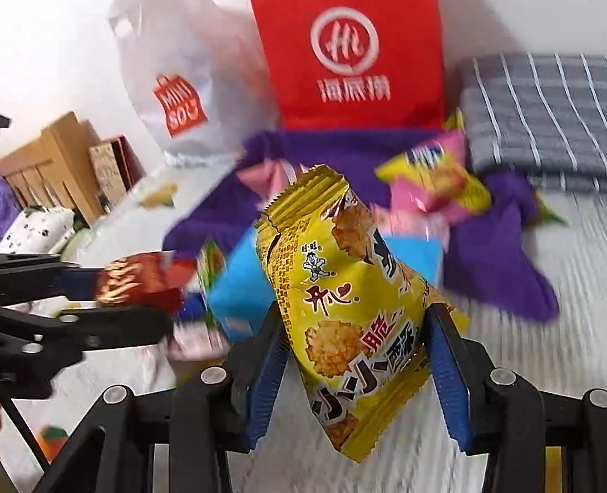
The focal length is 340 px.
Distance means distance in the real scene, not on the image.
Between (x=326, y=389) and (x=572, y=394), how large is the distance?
19.1 centimetres

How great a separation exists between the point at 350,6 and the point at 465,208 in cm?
26.3

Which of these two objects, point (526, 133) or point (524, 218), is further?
point (526, 133)

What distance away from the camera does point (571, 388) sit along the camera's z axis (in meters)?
0.16

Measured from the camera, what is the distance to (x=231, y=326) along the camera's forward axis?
0.25m

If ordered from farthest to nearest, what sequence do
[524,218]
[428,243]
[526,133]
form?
[526,133], [524,218], [428,243]

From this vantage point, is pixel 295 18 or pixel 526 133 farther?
pixel 295 18

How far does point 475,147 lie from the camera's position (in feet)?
1.01

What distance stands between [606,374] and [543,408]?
0.20 m

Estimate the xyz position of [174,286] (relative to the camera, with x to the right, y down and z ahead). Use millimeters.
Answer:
(-61, 19, 152)

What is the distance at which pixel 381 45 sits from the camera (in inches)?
13.48

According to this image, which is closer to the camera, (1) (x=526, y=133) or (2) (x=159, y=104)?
(1) (x=526, y=133)

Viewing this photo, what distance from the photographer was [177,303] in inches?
6.02

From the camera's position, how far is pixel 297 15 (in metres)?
0.35

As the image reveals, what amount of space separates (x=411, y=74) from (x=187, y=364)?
388 millimetres

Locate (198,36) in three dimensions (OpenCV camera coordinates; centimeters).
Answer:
(-15.4, -27.8, 38.7)

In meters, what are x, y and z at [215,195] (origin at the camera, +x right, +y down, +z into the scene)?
(-0.106, -0.059, 0.397)

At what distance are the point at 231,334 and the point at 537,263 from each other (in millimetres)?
263

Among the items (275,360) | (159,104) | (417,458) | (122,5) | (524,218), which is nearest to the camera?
(275,360)

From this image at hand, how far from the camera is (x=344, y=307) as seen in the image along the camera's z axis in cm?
8.9

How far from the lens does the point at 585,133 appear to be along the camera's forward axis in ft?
0.90

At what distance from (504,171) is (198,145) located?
0.44m

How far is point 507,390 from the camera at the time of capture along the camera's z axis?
0.06 m
